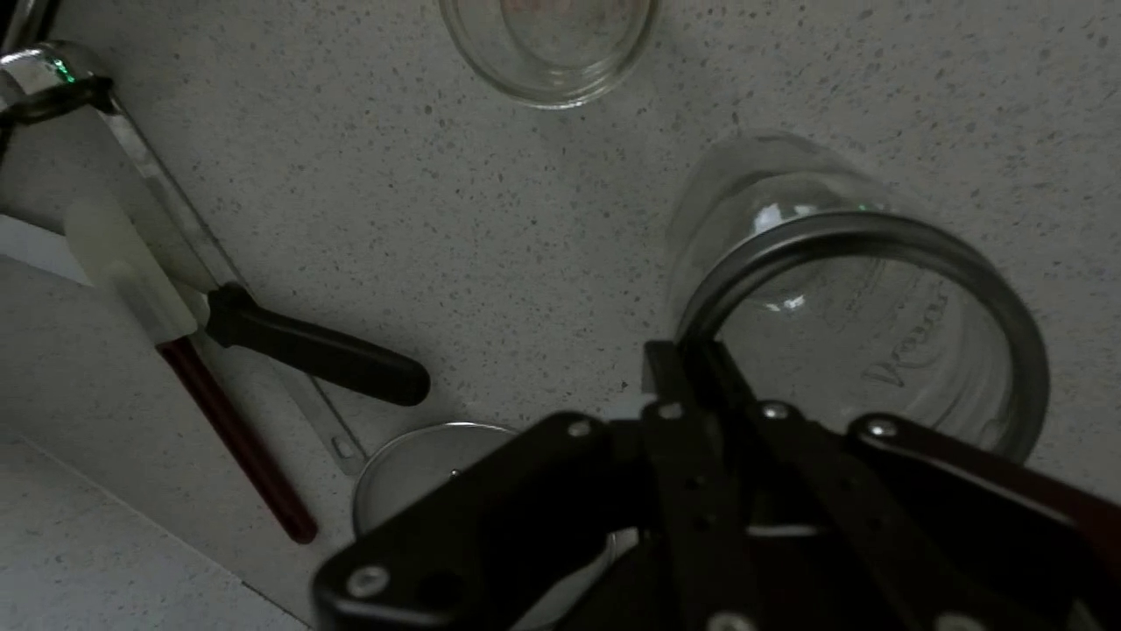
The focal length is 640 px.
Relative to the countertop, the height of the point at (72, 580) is 60 mm.
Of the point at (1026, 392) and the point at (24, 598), the point at (1026, 392) is higher.
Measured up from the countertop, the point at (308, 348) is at 19 mm.
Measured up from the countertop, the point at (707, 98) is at 0 mm.
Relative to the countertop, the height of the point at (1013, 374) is 167 mm.
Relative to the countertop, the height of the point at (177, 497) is 0 mm.
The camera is 321 mm above the countertop.
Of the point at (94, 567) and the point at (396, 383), the point at (396, 383) is lower.
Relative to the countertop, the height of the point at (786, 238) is 159 mm.
